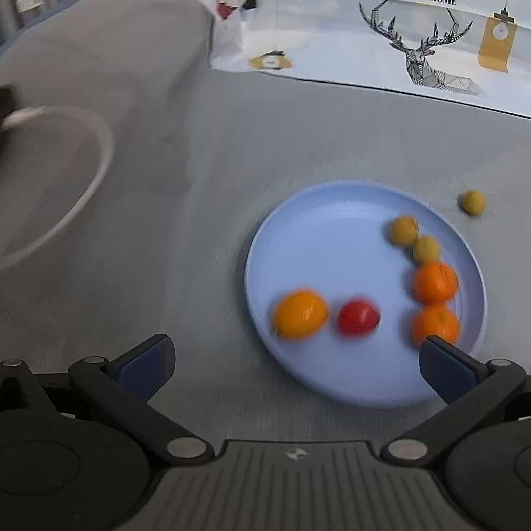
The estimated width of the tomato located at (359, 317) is 3.2cm.
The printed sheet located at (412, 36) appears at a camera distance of 52.9cm.
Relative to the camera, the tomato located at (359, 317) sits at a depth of 26.1cm.
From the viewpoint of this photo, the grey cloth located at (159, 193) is 28.9cm away.
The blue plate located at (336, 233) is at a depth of 32.2cm.
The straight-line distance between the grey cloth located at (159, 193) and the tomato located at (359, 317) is 18.4cm.
